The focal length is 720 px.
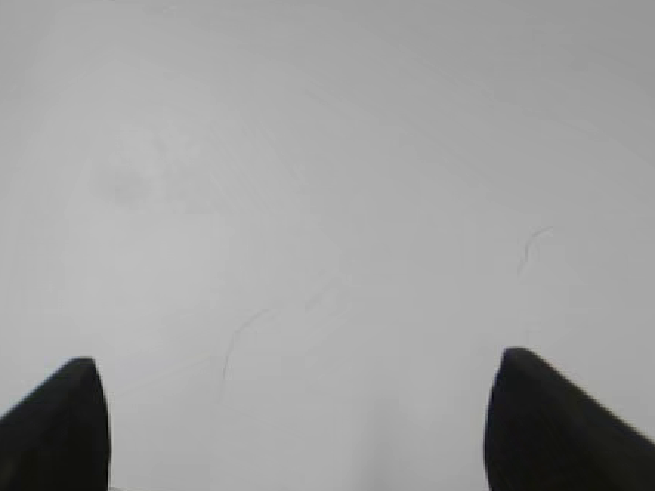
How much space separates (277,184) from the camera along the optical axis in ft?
1.072

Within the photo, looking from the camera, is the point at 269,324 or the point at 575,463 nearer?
the point at 575,463

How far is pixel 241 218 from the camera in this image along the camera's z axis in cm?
32.4

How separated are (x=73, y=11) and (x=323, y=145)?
5.26 inches

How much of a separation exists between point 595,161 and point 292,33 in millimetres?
149

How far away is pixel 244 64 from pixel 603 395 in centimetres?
21.6

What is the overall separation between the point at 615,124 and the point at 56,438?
300 millimetres

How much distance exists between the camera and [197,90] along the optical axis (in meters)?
0.334

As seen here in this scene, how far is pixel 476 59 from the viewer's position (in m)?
0.338

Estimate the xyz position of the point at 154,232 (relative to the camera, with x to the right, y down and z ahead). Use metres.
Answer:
(-0.077, -0.006, 0.322)

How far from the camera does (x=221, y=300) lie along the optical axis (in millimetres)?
317

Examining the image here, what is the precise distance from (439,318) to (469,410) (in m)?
0.041

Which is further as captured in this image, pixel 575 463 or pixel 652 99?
pixel 652 99

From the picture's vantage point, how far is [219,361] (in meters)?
0.312

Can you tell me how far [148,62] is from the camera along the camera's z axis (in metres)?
0.336

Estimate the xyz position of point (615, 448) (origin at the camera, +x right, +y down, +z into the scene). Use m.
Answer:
(0.035, 0.024, 0.088)

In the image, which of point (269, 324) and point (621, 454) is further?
point (269, 324)

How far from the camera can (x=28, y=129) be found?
33.0 cm

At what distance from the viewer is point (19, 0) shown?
0.341 m

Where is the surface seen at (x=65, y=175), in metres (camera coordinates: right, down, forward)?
(-0.118, -0.032, 0.326)

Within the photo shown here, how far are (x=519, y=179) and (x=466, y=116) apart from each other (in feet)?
0.123
